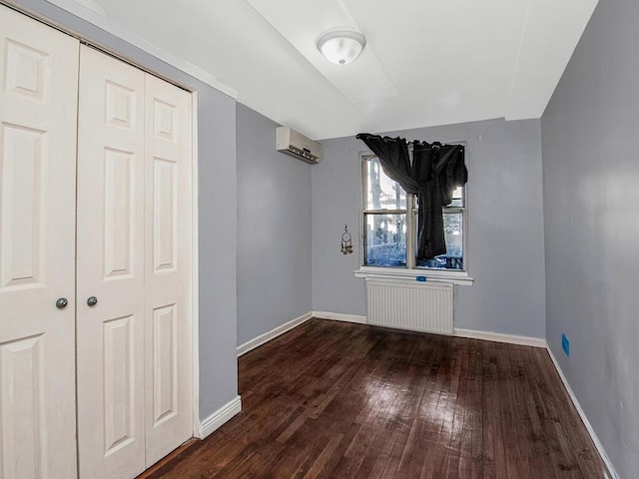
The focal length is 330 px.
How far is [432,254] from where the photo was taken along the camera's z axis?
13.2 feet

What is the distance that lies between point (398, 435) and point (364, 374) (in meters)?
0.89

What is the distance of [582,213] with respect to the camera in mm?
2221

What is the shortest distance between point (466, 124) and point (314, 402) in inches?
138

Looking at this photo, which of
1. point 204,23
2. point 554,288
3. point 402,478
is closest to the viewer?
point 402,478

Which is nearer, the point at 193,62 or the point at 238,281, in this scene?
the point at 193,62

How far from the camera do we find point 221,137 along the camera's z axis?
2180 millimetres

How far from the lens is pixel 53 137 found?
1.36 metres

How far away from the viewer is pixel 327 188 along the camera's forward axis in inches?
187

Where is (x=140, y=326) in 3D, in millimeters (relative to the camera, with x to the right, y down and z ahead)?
(-931, 454, 1727)

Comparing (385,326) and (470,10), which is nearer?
(470,10)

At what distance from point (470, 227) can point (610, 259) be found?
226 centimetres

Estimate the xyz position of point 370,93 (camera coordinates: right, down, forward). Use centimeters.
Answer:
(48, -138, 313)

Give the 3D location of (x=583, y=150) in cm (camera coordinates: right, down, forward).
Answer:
(172, -58, 216)

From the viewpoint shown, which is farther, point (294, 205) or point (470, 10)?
point (294, 205)

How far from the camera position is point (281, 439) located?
6.77 ft

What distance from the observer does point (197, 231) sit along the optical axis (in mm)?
2002

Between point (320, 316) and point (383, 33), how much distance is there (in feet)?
11.9

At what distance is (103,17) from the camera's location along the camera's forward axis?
4.90 ft

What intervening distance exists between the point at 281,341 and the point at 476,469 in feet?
7.96

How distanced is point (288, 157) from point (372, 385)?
9.41ft

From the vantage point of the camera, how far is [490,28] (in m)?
2.13

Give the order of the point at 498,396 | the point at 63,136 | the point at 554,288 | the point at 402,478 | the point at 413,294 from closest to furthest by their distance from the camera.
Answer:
the point at 63,136, the point at 402,478, the point at 498,396, the point at 554,288, the point at 413,294
